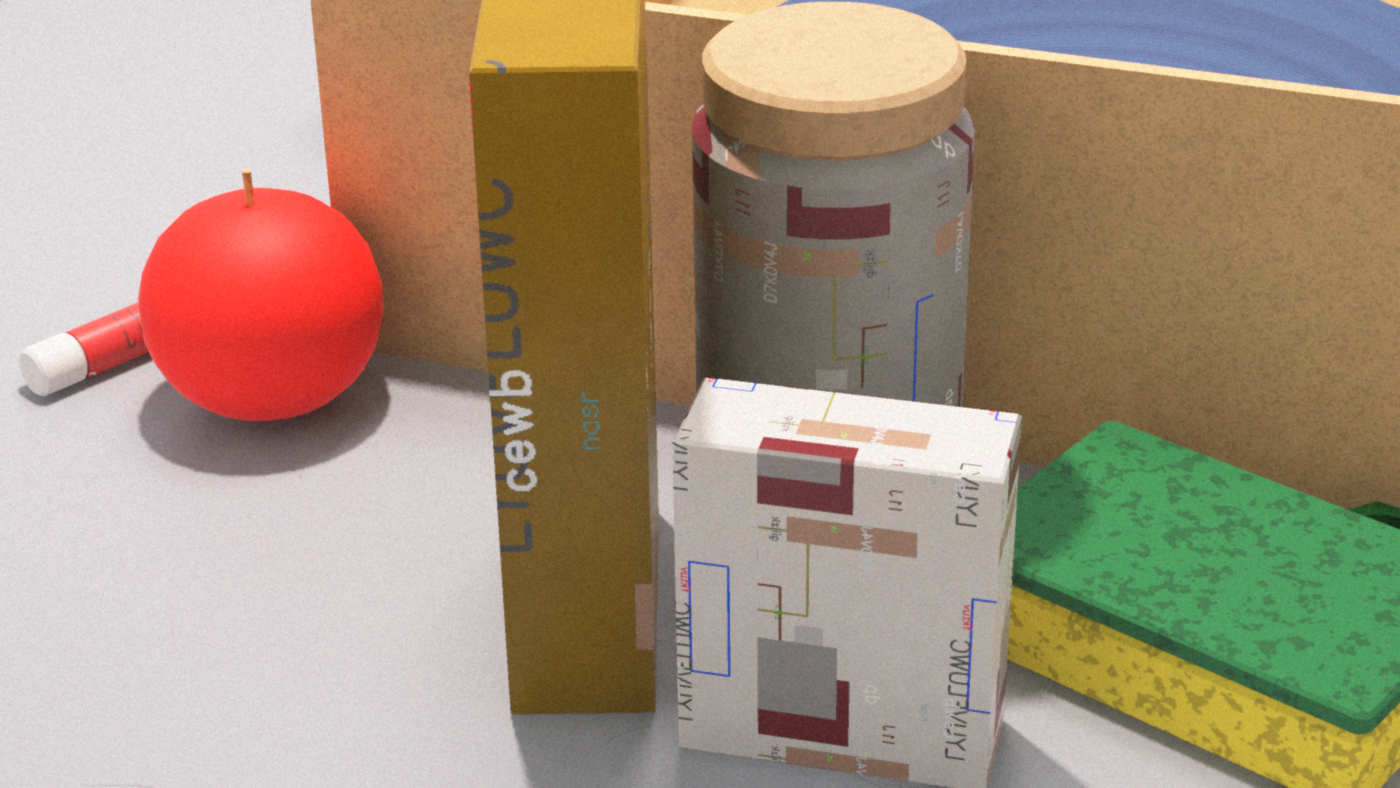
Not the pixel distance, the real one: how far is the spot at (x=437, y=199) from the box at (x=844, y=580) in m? 0.217 m
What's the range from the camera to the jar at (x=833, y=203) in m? 0.599 m
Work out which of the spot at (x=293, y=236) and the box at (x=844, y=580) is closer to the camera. the box at (x=844, y=580)
